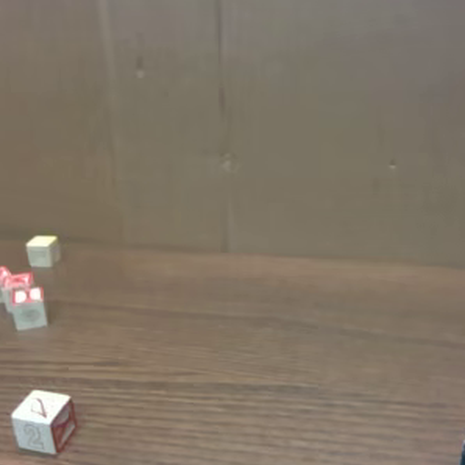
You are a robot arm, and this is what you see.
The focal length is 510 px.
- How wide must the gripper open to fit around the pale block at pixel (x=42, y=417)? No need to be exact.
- ~5 cm.
